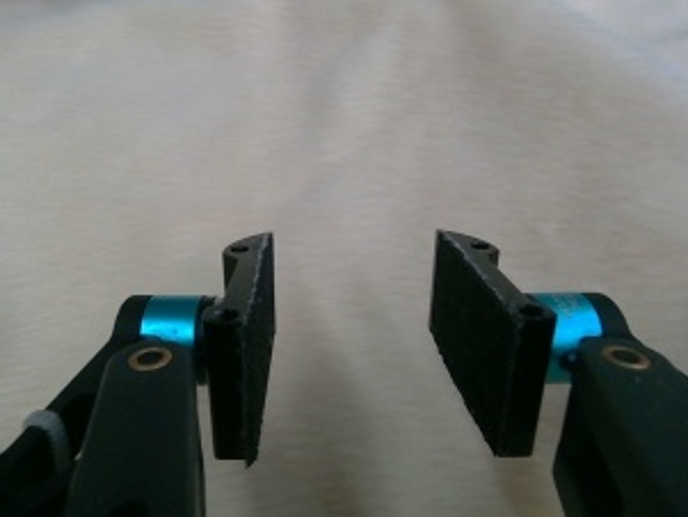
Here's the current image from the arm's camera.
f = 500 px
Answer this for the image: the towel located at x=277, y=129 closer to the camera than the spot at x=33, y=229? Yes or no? no
